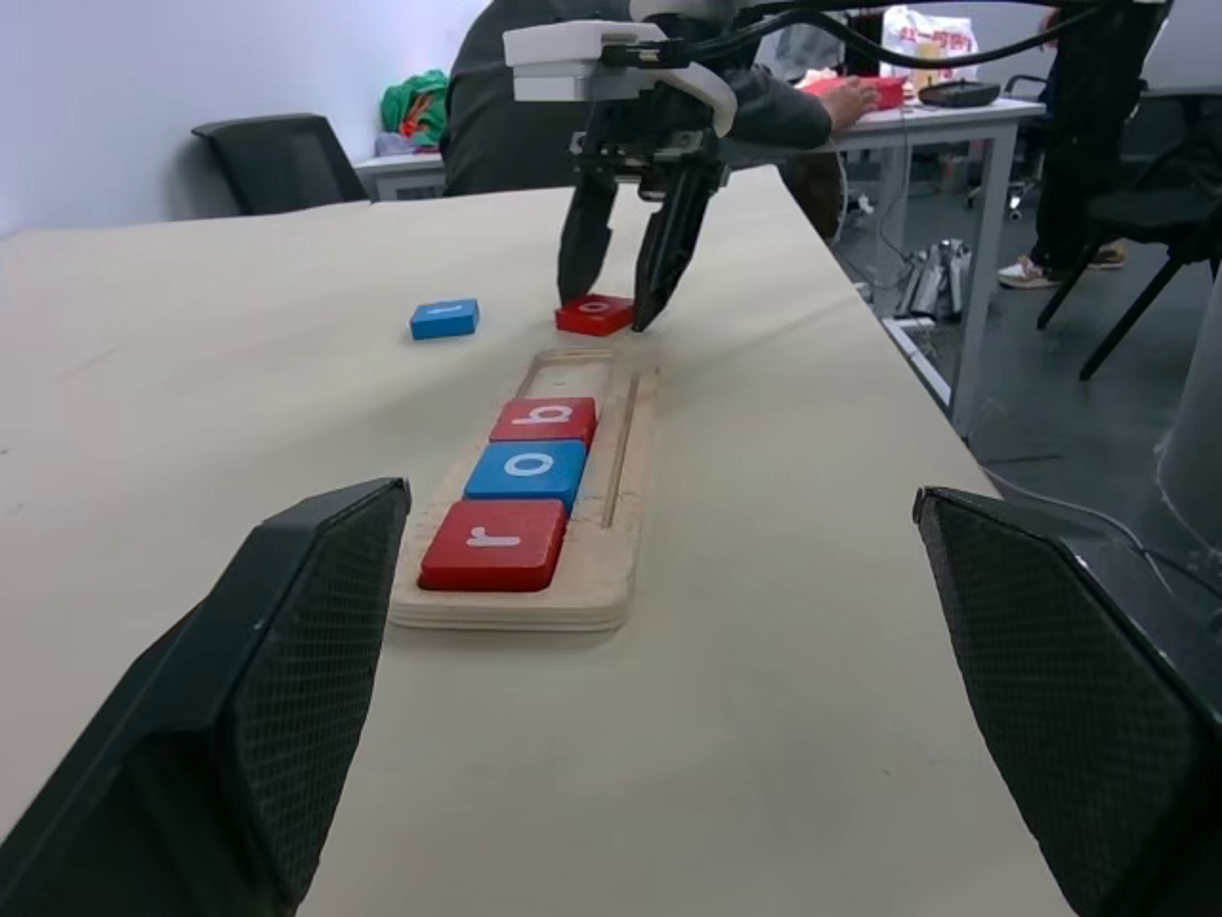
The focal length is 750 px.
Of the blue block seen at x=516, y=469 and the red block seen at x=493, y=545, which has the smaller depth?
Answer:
It's the red block.
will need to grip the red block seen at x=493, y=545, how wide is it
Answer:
Maybe 1.3in.
